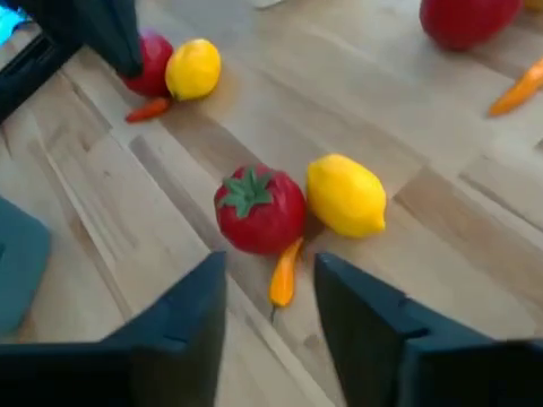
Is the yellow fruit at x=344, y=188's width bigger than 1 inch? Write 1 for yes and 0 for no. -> 1
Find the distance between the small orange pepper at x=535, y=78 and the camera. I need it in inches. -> roughly 10.3 inches
